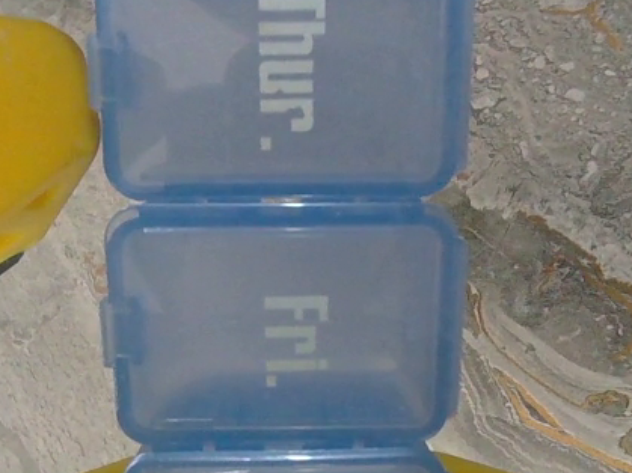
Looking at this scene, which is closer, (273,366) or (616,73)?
(273,366)

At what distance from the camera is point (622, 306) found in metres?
0.15

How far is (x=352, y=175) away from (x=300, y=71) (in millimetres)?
12

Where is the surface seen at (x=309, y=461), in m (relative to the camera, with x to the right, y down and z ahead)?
(-0.001, 0.026, 0.067)

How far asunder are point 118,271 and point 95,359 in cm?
20.1

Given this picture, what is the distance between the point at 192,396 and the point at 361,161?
3.2cm

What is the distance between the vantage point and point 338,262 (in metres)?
0.06

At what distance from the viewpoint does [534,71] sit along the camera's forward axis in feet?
0.52

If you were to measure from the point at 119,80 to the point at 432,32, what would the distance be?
33 mm

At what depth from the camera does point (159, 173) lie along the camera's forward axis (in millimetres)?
62

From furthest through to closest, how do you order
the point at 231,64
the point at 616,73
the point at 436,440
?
1. the point at 436,440
2. the point at 616,73
3. the point at 231,64

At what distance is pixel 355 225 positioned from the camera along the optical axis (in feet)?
0.21

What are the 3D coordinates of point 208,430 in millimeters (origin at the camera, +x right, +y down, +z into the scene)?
(-12, 22, 66)

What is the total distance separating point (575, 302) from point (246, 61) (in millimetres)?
124

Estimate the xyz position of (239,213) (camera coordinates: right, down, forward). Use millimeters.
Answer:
(-8, -2, 63)

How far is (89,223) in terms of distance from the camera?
24.4cm

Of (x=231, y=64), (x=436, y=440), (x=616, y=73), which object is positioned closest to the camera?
(x=231, y=64)

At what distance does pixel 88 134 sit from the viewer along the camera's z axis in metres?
0.07

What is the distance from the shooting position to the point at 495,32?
163mm

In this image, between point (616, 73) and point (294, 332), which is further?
point (616, 73)

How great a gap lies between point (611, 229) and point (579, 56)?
0.04m

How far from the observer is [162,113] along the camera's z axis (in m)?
0.06
